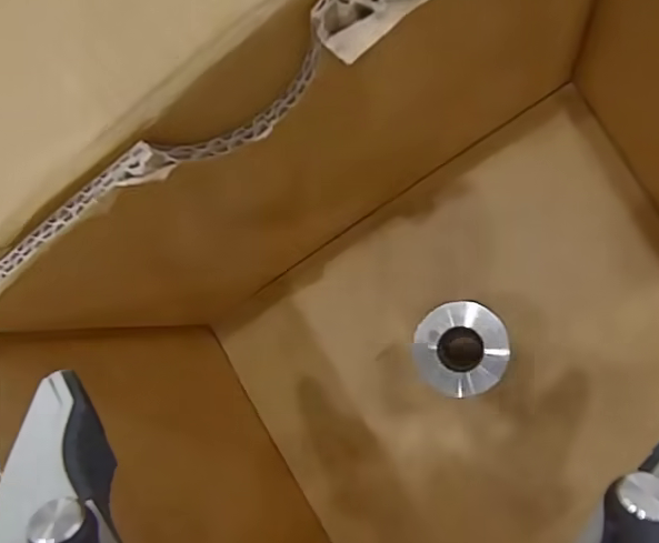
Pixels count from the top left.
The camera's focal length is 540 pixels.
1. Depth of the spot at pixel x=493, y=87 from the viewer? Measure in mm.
Approx. 204mm
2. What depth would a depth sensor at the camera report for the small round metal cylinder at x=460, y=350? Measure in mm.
Approx. 207mm
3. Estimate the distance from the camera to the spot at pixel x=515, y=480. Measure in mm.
Approx. 236mm
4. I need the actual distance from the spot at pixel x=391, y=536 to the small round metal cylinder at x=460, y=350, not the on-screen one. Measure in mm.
Approx. 114mm
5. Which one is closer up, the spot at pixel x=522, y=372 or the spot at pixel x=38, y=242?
The spot at pixel x=38, y=242
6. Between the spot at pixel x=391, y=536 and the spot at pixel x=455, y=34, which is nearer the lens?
The spot at pixel x=455, y=34
